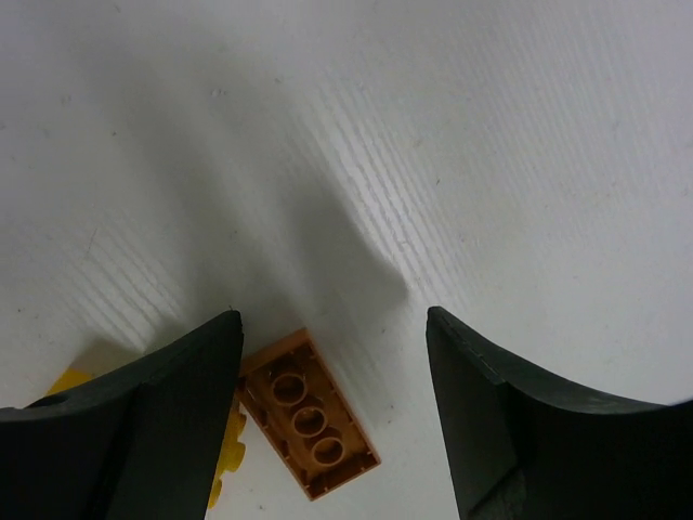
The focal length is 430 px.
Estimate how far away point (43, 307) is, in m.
0.138
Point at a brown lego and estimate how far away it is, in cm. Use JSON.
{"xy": [289, 392], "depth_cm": 15.5}
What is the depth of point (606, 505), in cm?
5.2
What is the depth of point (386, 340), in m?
0.166
